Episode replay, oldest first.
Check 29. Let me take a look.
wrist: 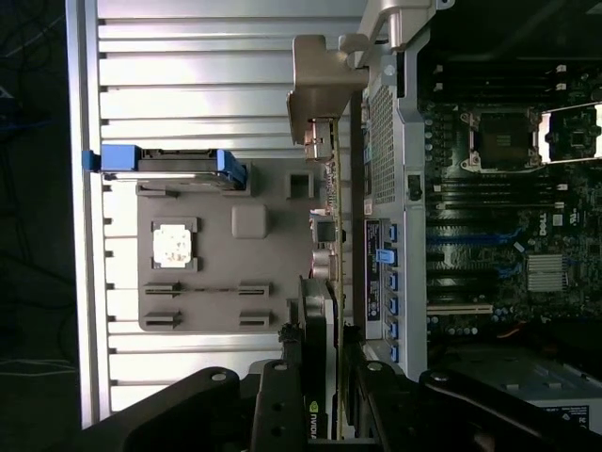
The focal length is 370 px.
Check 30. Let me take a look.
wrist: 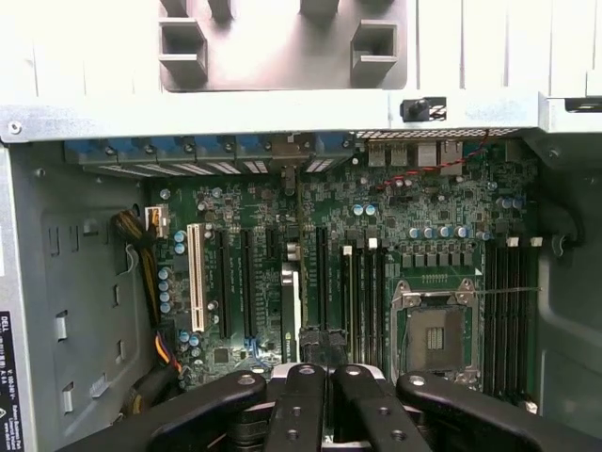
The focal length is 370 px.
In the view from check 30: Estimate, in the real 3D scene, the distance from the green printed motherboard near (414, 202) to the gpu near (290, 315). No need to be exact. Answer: The vector from the green printed motherboard near (414, 202) to the gpu near (290, 315) has a length of 0.14 m.
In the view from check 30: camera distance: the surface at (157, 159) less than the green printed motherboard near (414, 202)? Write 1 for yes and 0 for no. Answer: 1
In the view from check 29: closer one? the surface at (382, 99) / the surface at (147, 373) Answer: Comparing how far the surface at (382, 99) and the surface at (147, 373) are from the camera, the nearer is the surface at (382, 99).
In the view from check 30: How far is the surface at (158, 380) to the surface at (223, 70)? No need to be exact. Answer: Going straight from the surface at (158, 380) to the surface at (223, 70) covers 0.24 m.
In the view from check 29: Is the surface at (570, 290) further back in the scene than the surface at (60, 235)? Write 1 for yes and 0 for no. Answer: 0
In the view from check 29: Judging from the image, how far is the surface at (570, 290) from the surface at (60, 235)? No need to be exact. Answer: The Euclidean distance from the surface at (570, 290) to the surface at (60, 235) measures 1.42 m.
